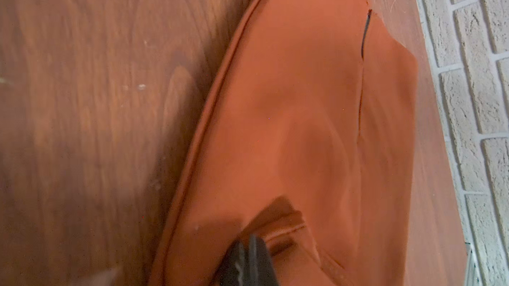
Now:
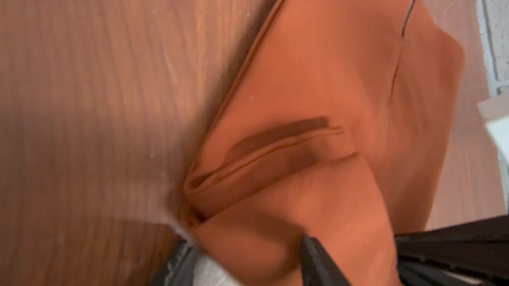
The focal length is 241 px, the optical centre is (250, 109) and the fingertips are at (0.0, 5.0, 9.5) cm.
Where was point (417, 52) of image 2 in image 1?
[377, 72]
